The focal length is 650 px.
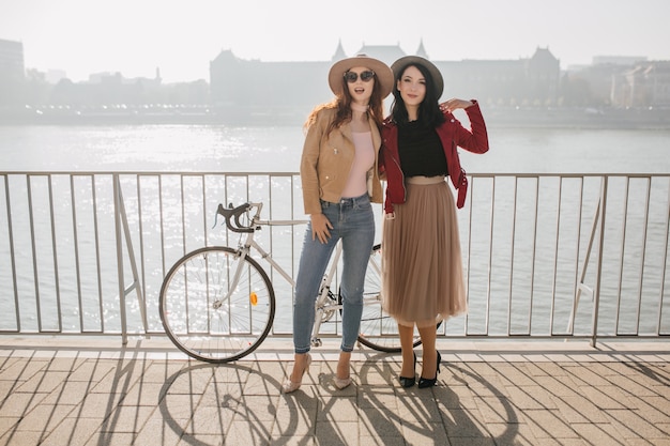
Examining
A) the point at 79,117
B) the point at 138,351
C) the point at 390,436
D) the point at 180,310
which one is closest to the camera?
the point at 390,436

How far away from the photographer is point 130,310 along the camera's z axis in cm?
1091

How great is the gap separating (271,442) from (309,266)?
73cm

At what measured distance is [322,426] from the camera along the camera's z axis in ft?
8.61

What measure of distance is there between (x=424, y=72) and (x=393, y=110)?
0.22m

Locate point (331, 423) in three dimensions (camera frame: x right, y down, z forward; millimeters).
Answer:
(-15, 815, 2652)

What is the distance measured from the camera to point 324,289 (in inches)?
127

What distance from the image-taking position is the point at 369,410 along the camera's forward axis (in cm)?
276

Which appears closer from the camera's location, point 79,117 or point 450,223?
point 450,223

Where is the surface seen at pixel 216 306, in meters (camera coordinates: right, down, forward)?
(-0.60, 0.42, 3.29)

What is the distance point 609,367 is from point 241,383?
1804 millimetres

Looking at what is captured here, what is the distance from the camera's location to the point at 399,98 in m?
2.87

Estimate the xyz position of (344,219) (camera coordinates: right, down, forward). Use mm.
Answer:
(39, -14, 2768)

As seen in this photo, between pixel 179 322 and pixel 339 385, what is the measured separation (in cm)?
718

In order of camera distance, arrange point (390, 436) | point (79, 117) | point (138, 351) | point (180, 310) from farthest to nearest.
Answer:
point (79, 117) → point (180, 310) → point (138, 351) → point (390, 436)

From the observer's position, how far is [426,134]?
9.15 feet

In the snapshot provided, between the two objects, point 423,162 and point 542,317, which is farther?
point 542,317

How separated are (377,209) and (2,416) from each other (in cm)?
1379

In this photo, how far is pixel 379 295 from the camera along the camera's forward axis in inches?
132

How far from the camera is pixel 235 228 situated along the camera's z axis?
3.21 metres

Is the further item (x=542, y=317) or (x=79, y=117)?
(x=79, y=117)

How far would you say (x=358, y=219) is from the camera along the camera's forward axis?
2.78 m

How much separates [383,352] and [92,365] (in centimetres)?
147
